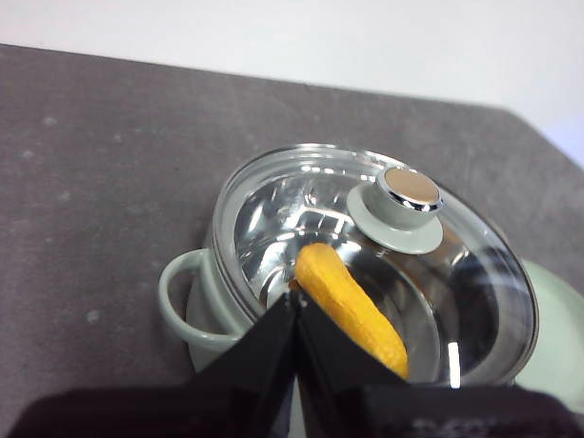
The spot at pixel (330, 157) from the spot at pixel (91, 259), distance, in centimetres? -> 24.0 centimetres.
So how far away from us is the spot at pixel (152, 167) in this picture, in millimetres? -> 527 millimetres.
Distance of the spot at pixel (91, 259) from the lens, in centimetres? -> 40.6 centimetres.
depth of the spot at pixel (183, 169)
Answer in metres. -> 0.540 metres.
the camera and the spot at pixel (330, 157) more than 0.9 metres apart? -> No.
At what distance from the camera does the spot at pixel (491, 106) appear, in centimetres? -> 105.0 centimetres.
